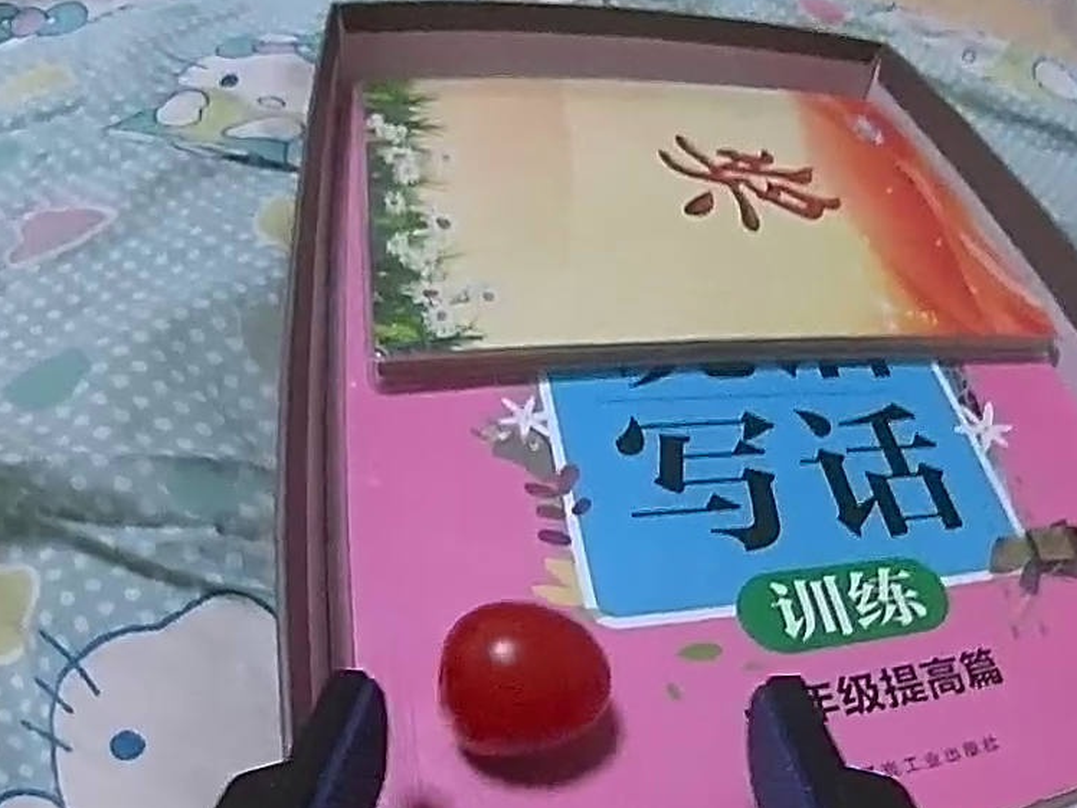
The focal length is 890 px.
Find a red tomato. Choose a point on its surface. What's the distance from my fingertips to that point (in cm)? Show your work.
Where the fingertips would meet: pixel (573, 697), depth ≈ 13.1 cm
Red tomato: pixel (526, 680), depth ≈ 13.3 cm
Ahead = object depth - fingertip depth = 13.3 - 13.1 = 0.2 cm
Right of the fingertips ≈ -0.7 cm
Down from the fingertips ≈ -0.2 cm
Straight-line distance = sqrt(ahead^2 + right^2 + down^2) = sqrt(0.2^2 + (-0.7)^2 + (-0.2)^2) = 0.8 cm
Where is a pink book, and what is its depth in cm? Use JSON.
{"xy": [710, 778], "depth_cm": 15.8}
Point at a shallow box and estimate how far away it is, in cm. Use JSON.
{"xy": [303, 346], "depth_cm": 18.8}
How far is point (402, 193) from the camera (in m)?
0.243
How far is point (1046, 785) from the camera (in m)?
0.161
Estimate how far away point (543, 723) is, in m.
0.135
